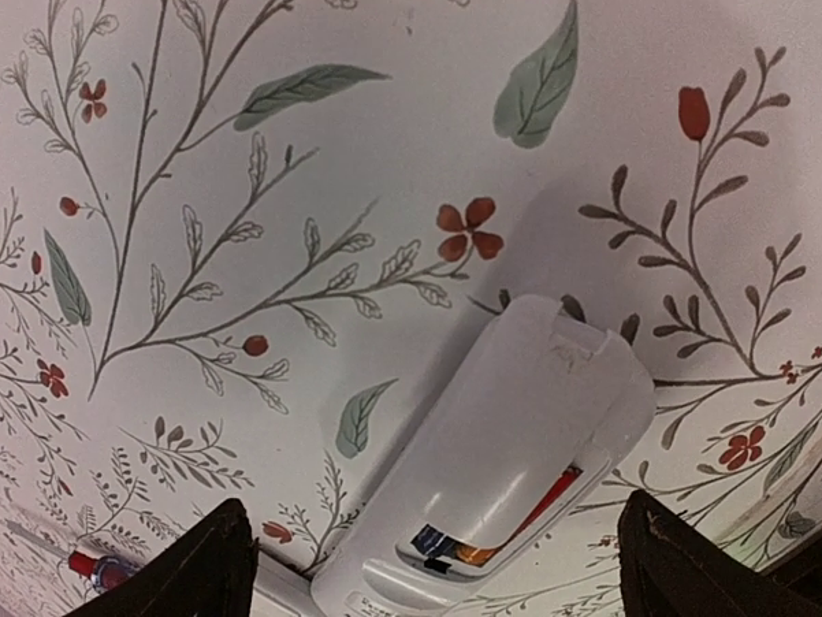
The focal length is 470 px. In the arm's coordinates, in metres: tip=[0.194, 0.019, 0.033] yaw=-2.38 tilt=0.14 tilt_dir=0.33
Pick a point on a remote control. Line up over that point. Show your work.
Remote control: pixel (509, 426)
Where the gripper would land: (437, 512)
Gap right in the picture ≈ 0.015 m
Gap up in the picture ≈ 0.024 m
Picture right, in the arm's axes = (cos(yaw), sin(yaw)) = (cos(-2.38), sin(-2.38)) = (-0.724, -0.690)
Picture up, in the arm's axes = (-sin(yaw), cos(yaw)) = (0.690, -0.724)
Move = gap right × picture right + gap up × picture up = 0.015 × (-0.724, -0.690) + 0.024 × (0.690, -0.724) = (0.006, -0.028) m
New position = tip + move = (0.194, 0.019) + (0.006, -0.028) = (0.200, -0.009) m
Length of the move = √(0.006² + (-0.028)²) = 0.029 m
Lined up before moving (within 0.02 m)? 0.029 ≥ 0.02, so no
